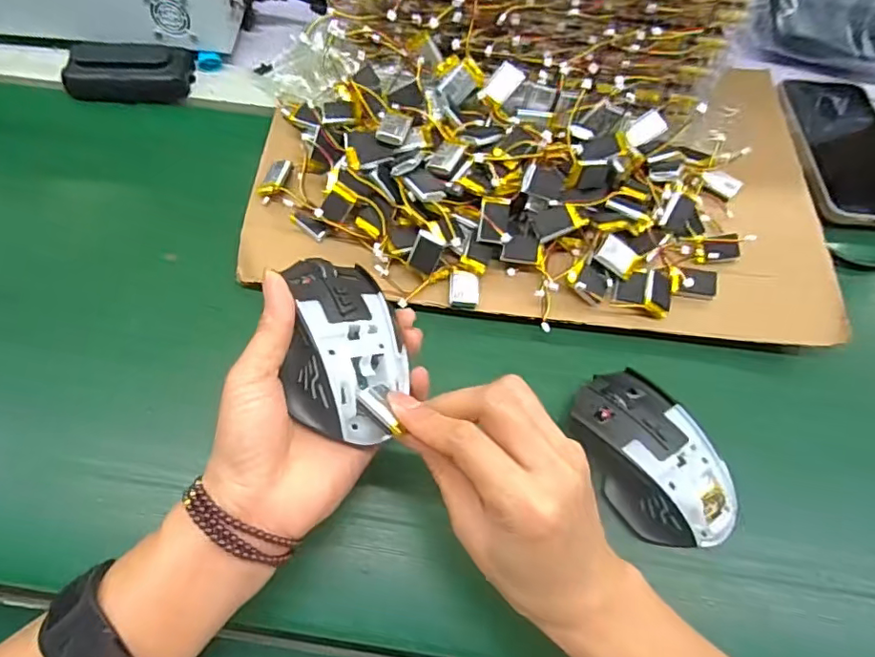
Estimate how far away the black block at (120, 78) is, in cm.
48.3
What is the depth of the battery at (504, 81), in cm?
40.9
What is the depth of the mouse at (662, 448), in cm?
34.3
